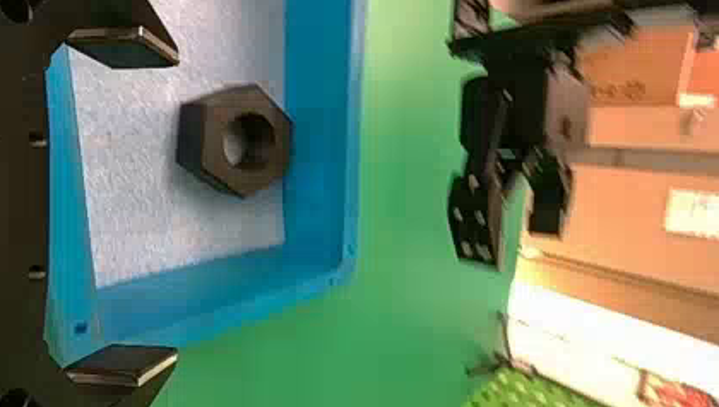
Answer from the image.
As the crow flies, the nut at pixel (238, 142) to the bin at pixel (317, 127) is 7.9 cm.
The spot at pixel (428, 228) and the spot at pixel (62, 194) sit about 53.1 cm from each other.
From the viewpoint, the spot at pixel (653, 317) is farther than the bin at pixel (317, 127) by approximately 145.3 cm.
The picture puts the nut at pixel (238, 142) at a depth of 36.1 cm.
Straight-line distance, the spot at pixel (177, 110) to the spot at pixel (279, 170): 10.4 cm.
Measured from the camera, the spot at pixel (177, 110) is 31.3 cm away.
